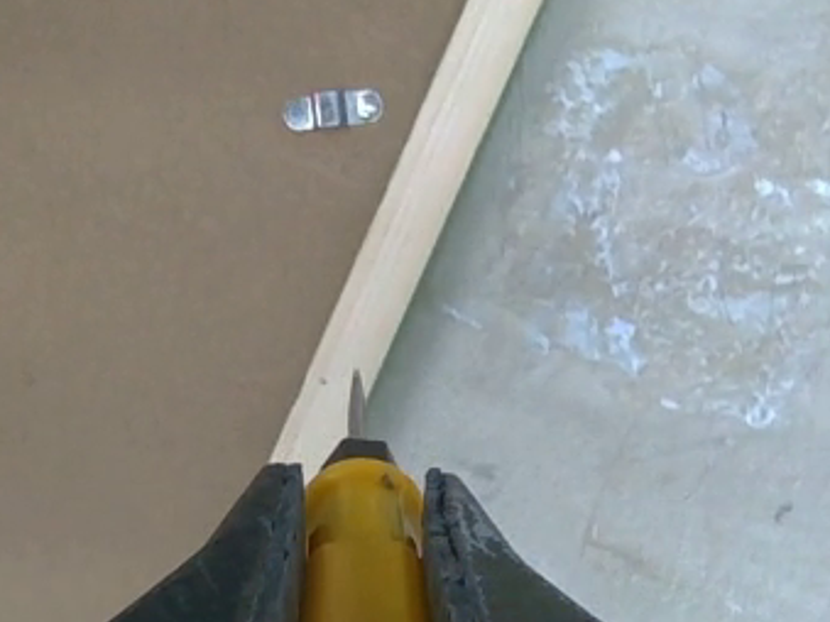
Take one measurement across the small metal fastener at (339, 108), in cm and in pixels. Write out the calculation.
Real size: about 2.3 cm
Endpoints: (284, 114), (382, 104)
Size in the image = sqrt((382 - 284)^2 + (114 - 104)^2) = 99 px
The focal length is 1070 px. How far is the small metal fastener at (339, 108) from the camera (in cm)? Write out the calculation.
Depth = focal length * real size / size in the image = 1070 * 2.3 / 99 = 24.9 cm
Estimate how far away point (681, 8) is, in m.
0.243
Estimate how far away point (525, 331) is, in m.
0.253
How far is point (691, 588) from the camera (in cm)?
25.2
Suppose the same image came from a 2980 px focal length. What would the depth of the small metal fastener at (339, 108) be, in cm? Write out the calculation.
Depth = focal length * real size / size in the image = 2980 * 2.3 / 99 = 69.2 cm
